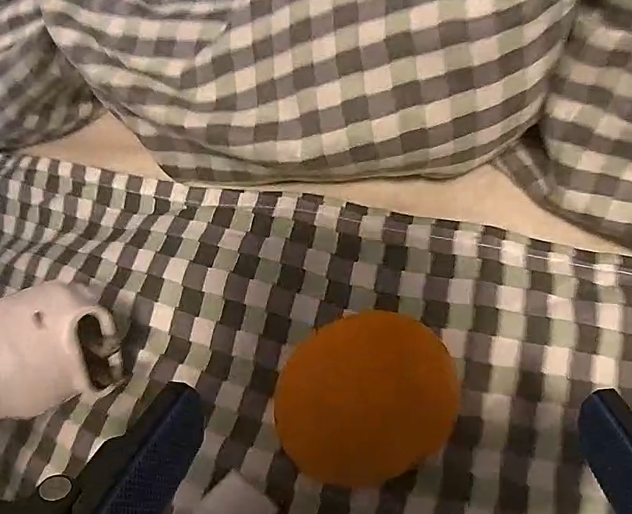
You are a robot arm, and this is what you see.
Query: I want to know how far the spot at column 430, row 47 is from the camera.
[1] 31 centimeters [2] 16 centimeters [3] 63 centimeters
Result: [2]
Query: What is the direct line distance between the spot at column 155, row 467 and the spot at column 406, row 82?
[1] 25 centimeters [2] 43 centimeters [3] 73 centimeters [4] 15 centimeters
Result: [4]
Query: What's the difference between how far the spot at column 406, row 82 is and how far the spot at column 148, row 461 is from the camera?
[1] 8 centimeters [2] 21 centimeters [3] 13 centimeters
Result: [1]
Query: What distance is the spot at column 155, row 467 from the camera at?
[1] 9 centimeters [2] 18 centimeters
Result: [1]
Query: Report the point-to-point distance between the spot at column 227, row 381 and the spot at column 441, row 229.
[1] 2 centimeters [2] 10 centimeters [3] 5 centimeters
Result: [2]
